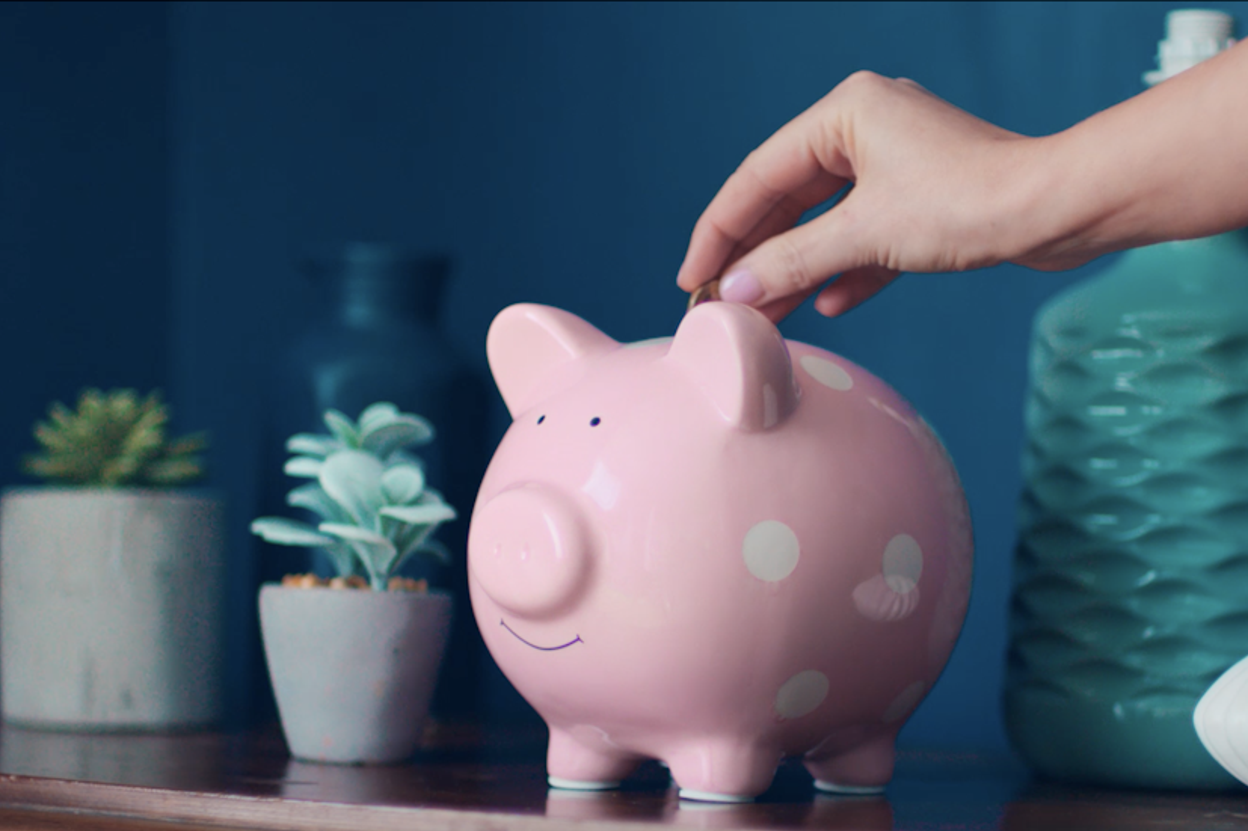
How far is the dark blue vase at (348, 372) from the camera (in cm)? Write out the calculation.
Endpoints: (319, 249), (465, 704)
Physical size ≈ 37.7 cm
Size in pixels = √((465 - 319)² + (704 - 249)²) = 478 px
Focal length ≈ 1420 px
Distance = focal length · physical size / size in pixels = 1420 · 37.7 / 478 = 112.0 cm
